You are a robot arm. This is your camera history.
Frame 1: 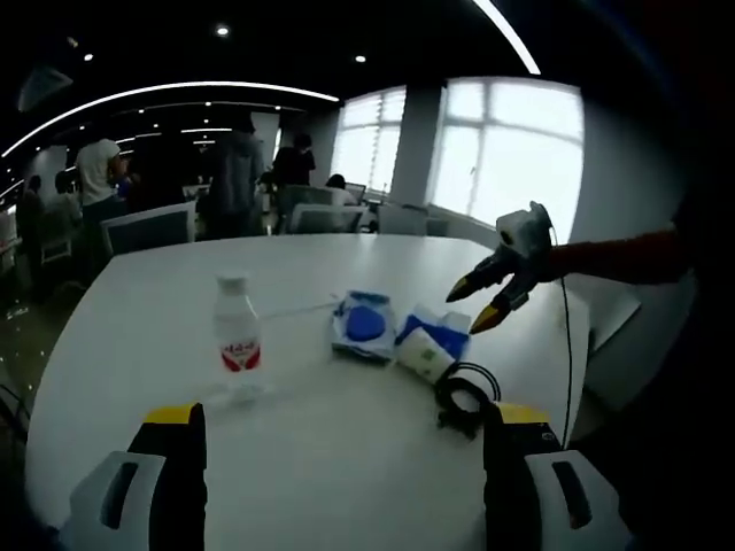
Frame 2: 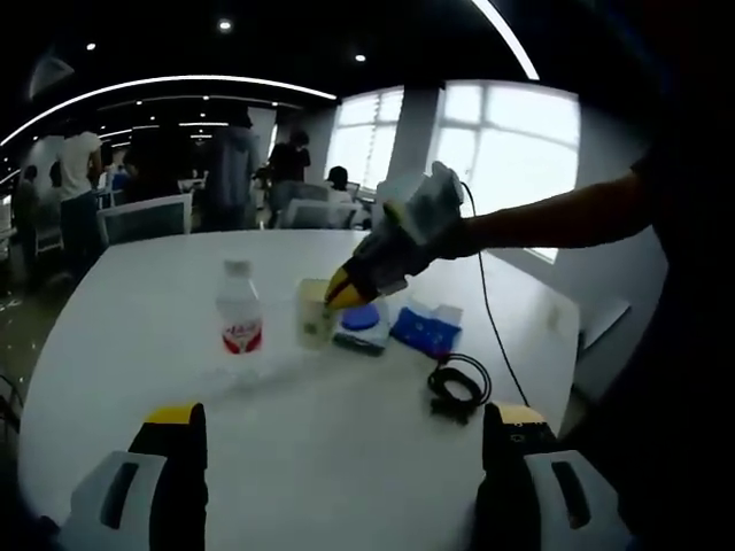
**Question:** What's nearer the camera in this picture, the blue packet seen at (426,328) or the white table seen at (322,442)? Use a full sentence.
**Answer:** When the blue packet seen at (426,328) and the white table seen at (322,442) are compared by distance to the camera, the closer is the white table.

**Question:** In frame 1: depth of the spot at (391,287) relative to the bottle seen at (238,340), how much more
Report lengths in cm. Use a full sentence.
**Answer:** From the camera, the spot at (391,287) is more distant than the bottle seen at (238,340) by 44.0 centimetres.

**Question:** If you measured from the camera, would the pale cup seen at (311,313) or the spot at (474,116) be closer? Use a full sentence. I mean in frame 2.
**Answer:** Between the pale cup seen at (311,313) and the spot at (474,116), the one more in the foreground is the pale cup seen at (311,313).

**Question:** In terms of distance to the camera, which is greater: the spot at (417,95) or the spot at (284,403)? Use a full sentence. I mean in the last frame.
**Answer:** Ranking the spot at (417,95) and the spot at (284,403) by depth, the farther comes out as the spot at (417,95).

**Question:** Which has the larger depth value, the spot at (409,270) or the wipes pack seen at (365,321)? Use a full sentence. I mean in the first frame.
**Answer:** Comparing the spot at (409,270) with the wipes pack seen at (365,321), the object at greater depth is the spot at (409,270).

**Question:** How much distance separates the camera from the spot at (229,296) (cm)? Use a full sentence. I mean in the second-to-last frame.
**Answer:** The spot at (229,296) has a depth from the camera of 22.8 centimetres.

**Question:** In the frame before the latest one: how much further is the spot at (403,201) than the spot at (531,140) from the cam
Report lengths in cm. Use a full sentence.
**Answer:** Along the depth axis, the spot at (403,201) lies beyond the spot at (531,140) by 172.0 centimetres.

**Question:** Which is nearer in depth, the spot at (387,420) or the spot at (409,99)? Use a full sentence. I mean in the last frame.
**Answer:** Checking the spot at (387,420) against the spot at (409,99), the one with less depth is the spot at (387,420).

